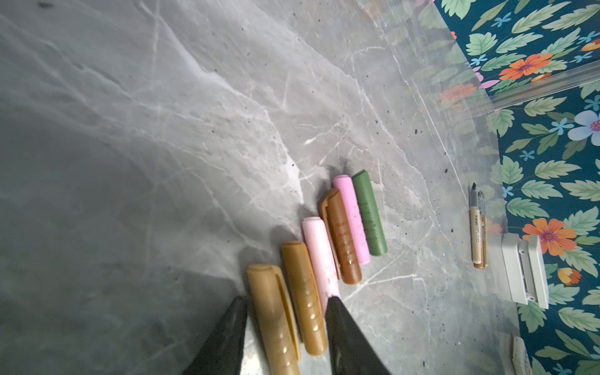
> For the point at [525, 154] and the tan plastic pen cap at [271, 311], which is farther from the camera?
The point at [525, 154]
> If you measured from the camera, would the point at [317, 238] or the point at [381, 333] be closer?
The point at [317, 238]
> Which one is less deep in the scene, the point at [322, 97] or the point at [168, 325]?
The point at [168, 325]
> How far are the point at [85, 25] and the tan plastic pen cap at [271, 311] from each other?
Approx. 129 mm
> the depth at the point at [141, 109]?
Approx. 83 mm
